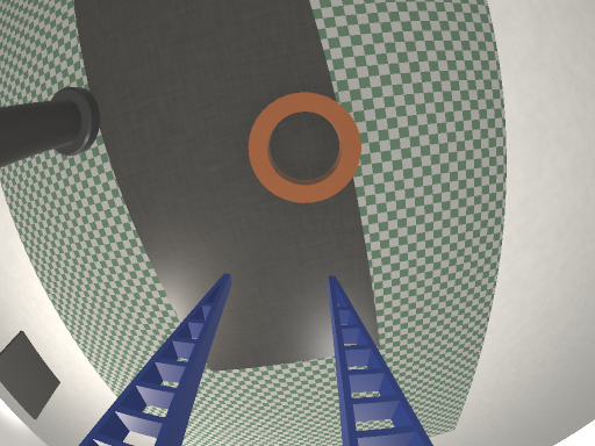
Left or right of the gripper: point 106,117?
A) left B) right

A)

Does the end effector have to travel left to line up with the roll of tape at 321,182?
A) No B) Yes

A)

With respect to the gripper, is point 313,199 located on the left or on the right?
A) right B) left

A)

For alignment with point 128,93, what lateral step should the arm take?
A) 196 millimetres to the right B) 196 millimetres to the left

B)

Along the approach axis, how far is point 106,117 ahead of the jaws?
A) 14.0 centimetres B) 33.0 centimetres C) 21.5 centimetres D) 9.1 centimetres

C)

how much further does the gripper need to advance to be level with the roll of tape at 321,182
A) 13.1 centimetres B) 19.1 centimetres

B)

